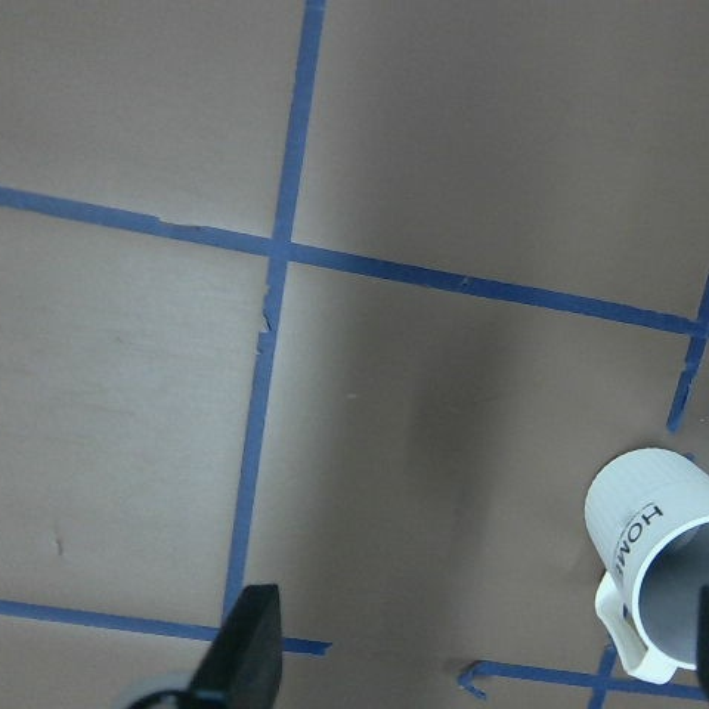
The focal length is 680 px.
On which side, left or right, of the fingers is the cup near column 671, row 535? right
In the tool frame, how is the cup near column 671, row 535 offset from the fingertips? 9.8 cm right, then 4.3 cm down, then 15.5 cm forward.
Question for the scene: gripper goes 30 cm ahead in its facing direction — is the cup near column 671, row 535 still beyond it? No.
